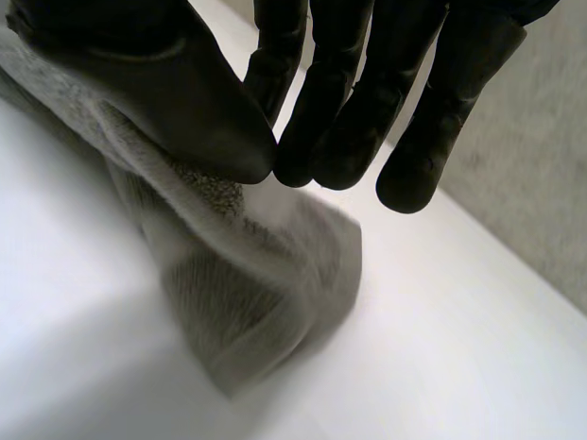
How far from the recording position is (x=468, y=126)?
61.4 cm

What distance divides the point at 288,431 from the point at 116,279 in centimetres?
11.7

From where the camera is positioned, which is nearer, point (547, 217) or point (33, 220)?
point (33, 220)

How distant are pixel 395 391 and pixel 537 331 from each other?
0.967ft

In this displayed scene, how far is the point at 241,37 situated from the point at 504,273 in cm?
62.8

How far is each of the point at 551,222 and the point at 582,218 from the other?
0.126ft

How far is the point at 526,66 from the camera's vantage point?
21.80 inches

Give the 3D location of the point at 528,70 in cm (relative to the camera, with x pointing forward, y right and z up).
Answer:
(55.3, 35.2, 22.4)

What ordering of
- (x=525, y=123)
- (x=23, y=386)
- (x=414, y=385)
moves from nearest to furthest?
(x=23, y=386), (x=414, y=385), (x=525, y=123)

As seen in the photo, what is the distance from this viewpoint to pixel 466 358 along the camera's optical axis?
0.306 meters

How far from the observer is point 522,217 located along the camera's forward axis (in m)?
0.596

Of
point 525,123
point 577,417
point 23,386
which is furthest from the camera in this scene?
point 525,123

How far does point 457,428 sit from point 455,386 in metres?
0.031

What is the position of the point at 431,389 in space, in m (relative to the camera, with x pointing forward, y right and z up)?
(0.258, 0.095, -0.117)

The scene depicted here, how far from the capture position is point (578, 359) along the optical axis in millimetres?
444

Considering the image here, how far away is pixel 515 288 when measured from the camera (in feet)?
1.674

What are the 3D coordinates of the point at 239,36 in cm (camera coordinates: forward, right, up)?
(73.1, -10.7, 36.5)

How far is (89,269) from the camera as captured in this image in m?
0.191

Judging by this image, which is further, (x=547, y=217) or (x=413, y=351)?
(x=547, y=217)

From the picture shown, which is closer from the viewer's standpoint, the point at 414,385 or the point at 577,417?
the point at 414,385

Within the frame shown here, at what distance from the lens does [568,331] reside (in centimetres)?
48.8

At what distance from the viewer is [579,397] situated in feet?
1.248

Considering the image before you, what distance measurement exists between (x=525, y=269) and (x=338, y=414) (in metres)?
0.497
